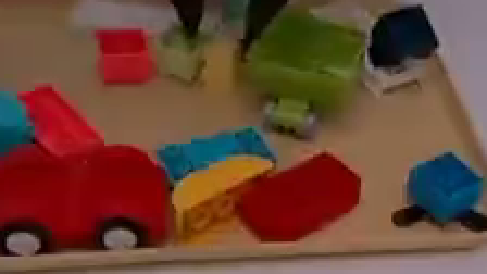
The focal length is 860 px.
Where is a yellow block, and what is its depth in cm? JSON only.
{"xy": [203, 198], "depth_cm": 45.0}
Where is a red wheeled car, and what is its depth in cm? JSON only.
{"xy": [101, 198], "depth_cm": 44.0}
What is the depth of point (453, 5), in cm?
69.4
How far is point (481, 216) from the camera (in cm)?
50.4
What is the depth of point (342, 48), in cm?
54.1
